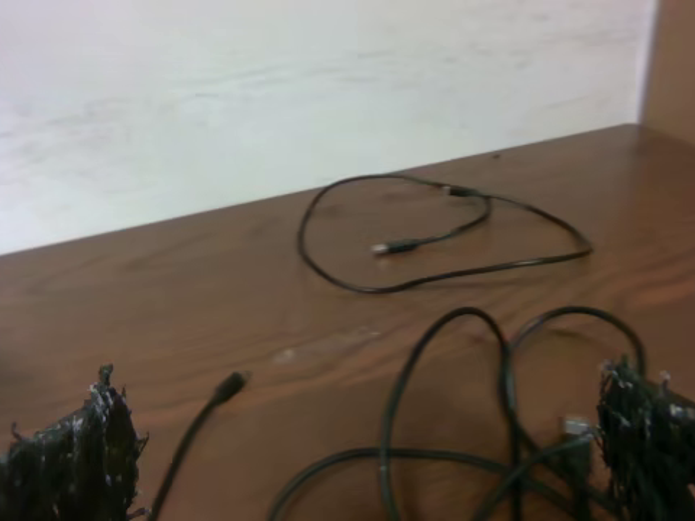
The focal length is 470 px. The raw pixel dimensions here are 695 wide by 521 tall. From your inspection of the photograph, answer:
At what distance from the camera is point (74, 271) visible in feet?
1.68

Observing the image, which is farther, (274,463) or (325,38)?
(325,38)

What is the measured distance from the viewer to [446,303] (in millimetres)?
382

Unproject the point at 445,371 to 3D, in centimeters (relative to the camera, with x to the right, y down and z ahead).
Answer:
(6.7, 7.6, 32.0)

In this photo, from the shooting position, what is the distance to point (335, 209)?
555mm

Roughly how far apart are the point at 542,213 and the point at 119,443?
46.5 cm

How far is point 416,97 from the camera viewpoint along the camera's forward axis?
1.929 feet

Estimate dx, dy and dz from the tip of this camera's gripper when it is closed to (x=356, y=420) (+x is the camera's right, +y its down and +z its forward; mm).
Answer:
(5, 66, 201)

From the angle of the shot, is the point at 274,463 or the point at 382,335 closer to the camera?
the point at 274,463

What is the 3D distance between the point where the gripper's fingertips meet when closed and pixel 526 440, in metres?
0.21

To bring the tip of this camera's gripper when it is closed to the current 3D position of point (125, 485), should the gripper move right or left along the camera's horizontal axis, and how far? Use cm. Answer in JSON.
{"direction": "left", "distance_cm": 4.6}

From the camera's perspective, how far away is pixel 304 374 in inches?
13.26

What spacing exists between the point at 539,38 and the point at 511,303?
0.39m

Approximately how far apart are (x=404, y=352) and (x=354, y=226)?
204 mm

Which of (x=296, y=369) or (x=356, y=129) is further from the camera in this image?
(x=356, y=129)

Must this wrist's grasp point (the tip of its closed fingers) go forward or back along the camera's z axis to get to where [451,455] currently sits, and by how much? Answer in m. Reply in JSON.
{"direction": "forward", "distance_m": 0.169}

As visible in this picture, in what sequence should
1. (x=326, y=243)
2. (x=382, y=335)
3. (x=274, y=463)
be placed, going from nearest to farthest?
1. (x=274, y=463)
2. (x=382, y=335)
3. (x=326, y=243)

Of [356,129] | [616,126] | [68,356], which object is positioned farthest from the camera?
[616,126]

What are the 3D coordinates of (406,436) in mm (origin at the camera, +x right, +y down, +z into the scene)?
(35, 106, 282)

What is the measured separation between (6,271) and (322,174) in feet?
1.26

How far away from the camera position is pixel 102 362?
0.38 meters

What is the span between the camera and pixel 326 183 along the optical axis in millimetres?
621

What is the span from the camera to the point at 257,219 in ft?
1.84

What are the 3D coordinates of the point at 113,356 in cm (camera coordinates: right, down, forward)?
(-19.0, 7.8, 38.2)

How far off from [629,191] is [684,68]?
0.707 feet

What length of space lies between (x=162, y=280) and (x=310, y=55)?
300 mm

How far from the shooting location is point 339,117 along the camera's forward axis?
1.907ft
